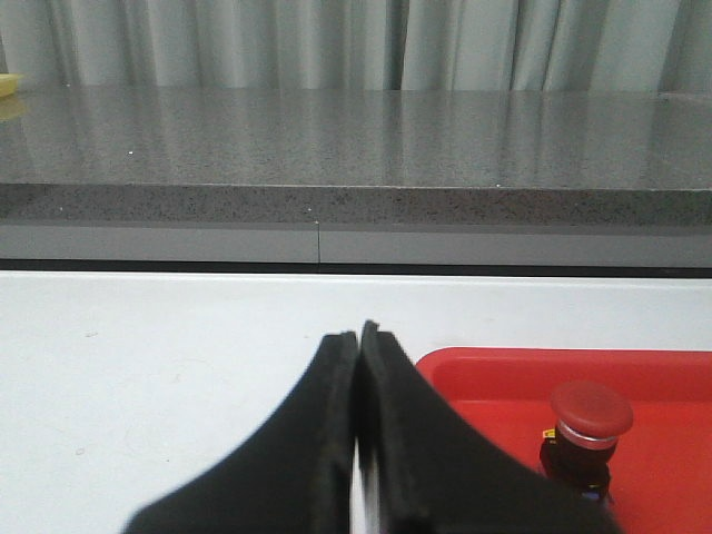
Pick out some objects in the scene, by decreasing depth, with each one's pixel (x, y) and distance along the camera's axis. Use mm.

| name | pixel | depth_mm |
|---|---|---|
| yellow object | [8, 81] | 982 |
| red plastic tray | [661, 468] | 332 |

